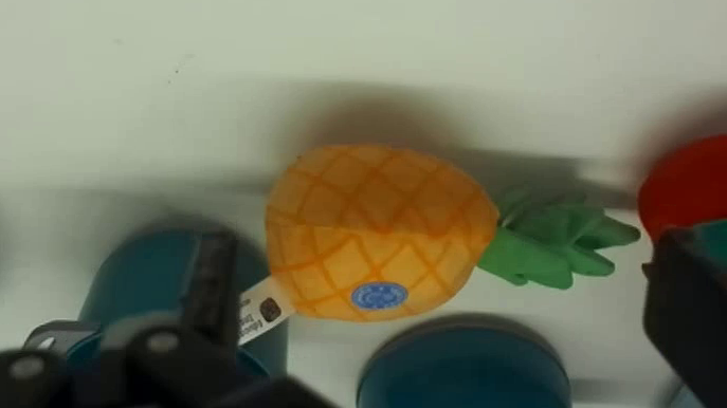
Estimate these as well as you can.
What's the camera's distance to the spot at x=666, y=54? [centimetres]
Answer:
36.2 centimetres
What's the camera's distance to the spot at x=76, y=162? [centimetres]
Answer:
38.0 centimetres
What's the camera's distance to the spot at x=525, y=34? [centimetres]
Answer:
35.2 centimetres
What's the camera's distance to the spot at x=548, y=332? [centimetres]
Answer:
46.5 centimetres
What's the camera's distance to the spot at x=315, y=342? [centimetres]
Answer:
46.0 centimetres
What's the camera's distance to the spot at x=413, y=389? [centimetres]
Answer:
43.2 centimetres
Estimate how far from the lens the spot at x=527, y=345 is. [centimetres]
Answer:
45.9 centimetres
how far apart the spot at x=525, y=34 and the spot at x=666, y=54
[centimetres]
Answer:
6.5 centimetres
